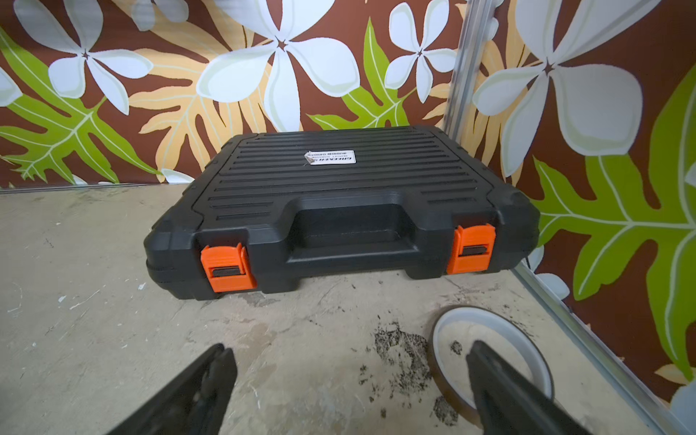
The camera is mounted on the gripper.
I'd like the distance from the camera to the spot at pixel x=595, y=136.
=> 26.1 centimeters
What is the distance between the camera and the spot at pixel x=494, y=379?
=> 7.5 centimeters
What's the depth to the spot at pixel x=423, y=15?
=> 39.6 centimeters
